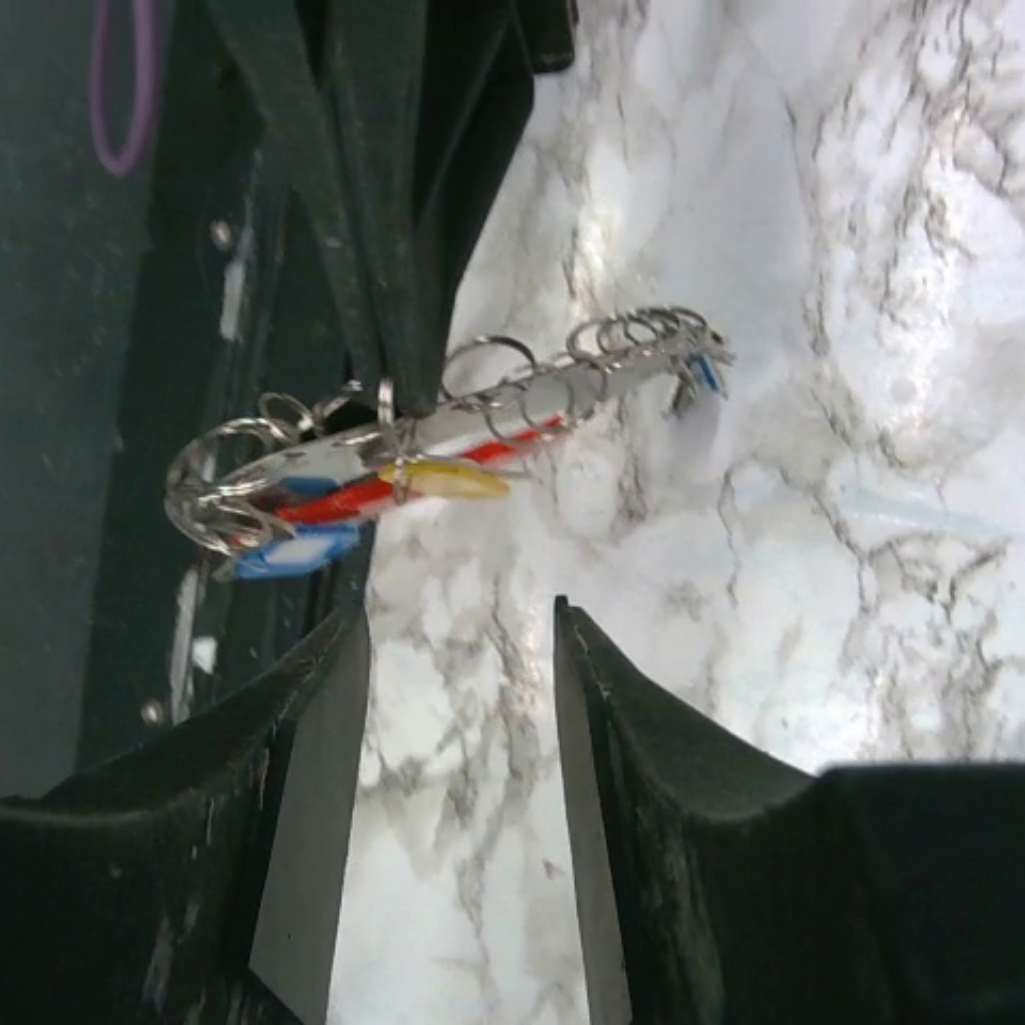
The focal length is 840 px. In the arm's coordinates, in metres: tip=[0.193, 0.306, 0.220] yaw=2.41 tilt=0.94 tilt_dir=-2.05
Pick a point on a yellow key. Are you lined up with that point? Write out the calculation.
Yellow key: at (430, 479)
Where the gripper would land, going straight down: (637, 575)
Offset right in the image ≈ -0.020 m
Offset up in the image ≈ 0.029 m
Image right, in the arm's axes = (cos(yaw), sin(yaw)) = (cos(2.41), sin(2.41)) = (-0.744, 0.668)
Image up, in the arm's axes = (-sin(yaw), cos(yaw)) = (-0.668, -0.744)
Move = offset right * image right + offset up * image up = -0.020 * (-0.744, 0.668) + 0.029 * (-0.668, -0.744) = (-0.004, -0.035) m
Target = tip + move = (0.193, 0.306) + (-0.004, -0.035) = (0.189, 0.271) m
Length of the move = sqrt((-0.004)^2 + (-0.035)^2) = 0.035 m
Lined up (within 0.02 m)? 0.035 >= 0.02, so no
